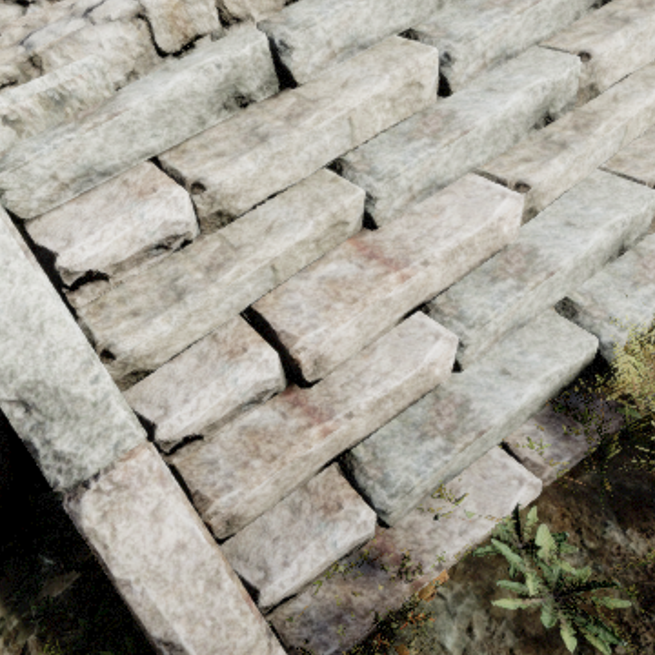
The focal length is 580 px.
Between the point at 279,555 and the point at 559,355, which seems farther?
the point at 559,355

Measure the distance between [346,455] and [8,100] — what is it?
1.69 meters

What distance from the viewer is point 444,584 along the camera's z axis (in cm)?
215

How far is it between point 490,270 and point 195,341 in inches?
47.5

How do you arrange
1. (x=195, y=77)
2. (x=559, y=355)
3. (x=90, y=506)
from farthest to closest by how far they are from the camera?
(x=559, y=355) > (x=195, y=77) > (x=90, y=506)

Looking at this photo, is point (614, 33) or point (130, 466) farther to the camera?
point (614, 33)

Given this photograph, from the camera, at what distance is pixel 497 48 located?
8.05ft

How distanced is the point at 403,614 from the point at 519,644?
367mm

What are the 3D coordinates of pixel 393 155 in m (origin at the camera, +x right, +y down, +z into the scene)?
(0.23, -0.65, 2.25)

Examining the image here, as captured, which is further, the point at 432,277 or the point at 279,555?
the point at 432,277

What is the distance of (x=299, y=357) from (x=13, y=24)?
170 cm

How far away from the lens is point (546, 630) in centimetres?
206

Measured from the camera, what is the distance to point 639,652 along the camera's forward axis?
2012 millimetres

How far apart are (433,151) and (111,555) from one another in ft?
5.83

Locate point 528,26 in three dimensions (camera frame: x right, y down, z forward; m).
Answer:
(0.78, -1.21, 2.50)

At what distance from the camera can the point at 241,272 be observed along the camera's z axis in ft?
6.33

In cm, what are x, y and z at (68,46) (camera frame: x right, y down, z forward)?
(-84, -91, 176)

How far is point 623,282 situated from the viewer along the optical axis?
2661mm

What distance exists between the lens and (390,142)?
90.8 inches

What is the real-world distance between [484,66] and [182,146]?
49.9 inches

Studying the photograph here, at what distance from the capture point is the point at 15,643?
2.09 metres

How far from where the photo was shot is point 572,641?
196 centimetres

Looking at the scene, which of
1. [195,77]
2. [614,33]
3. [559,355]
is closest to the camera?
[195,77]
